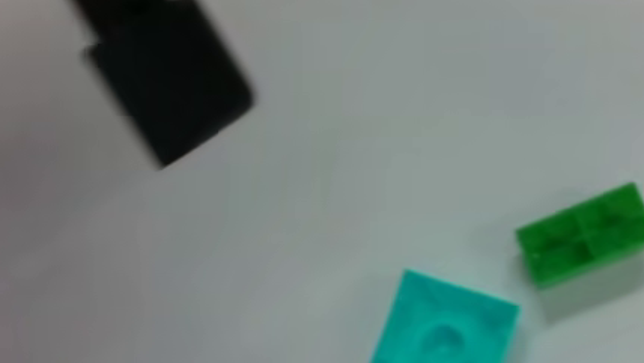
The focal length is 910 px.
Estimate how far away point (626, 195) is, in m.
0.231
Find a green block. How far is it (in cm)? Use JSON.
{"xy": [608, 228], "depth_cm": 23.1}
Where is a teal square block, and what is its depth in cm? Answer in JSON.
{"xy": [441, 351], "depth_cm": 23.8}
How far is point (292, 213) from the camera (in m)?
0.256
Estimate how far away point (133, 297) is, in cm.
26.0
